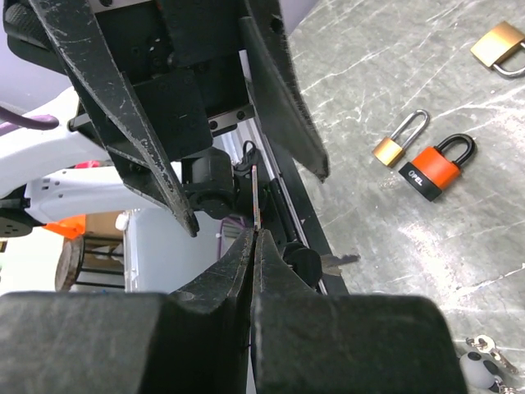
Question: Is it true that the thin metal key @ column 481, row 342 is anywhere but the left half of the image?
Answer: yes

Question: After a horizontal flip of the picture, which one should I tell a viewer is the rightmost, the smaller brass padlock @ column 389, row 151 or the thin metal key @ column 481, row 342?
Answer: the smaller brass padlock

